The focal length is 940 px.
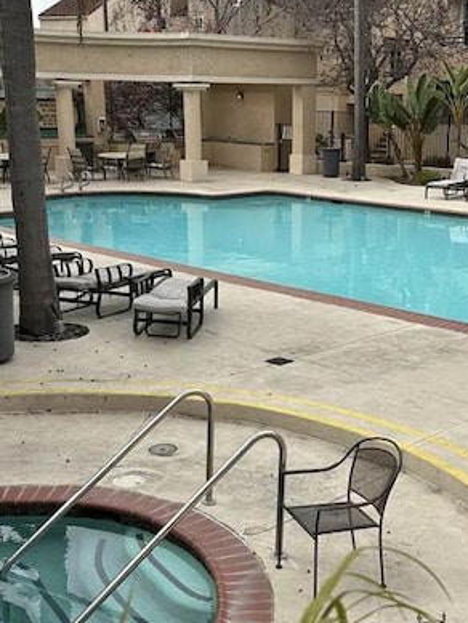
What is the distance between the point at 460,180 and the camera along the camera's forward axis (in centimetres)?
2730

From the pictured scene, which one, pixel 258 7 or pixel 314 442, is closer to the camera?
pixel 314 442

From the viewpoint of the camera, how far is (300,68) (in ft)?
109

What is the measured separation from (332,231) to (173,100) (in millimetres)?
24169

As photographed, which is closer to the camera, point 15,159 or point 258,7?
point 15,159

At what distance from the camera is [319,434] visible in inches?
349

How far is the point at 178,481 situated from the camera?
799cm

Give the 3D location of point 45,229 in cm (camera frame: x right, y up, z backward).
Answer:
(-232, 100, -1202)

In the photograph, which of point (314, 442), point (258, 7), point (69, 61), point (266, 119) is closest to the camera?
point (314, 442)

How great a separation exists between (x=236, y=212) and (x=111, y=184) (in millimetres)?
5744

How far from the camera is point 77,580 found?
6853mm

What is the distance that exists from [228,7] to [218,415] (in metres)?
38.7

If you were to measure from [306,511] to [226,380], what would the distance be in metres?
4.08

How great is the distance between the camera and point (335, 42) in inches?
1286

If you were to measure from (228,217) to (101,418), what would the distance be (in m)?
16.8

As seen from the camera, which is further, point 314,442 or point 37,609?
point 314,442

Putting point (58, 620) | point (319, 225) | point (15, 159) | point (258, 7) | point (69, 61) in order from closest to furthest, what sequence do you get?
point (58, 620) → point (15, 159) → point (319, 225) → point (69, 61) → point (258, 7)

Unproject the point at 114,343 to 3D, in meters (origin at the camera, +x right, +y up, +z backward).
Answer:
(-1.47, -0.41, -11.89)

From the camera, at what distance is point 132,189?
2946 cm

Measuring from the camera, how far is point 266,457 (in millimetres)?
8510

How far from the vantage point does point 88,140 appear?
113 ft

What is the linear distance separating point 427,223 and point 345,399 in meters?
15.2

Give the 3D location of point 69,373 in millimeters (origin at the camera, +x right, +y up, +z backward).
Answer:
(-1804, -699, -10590)
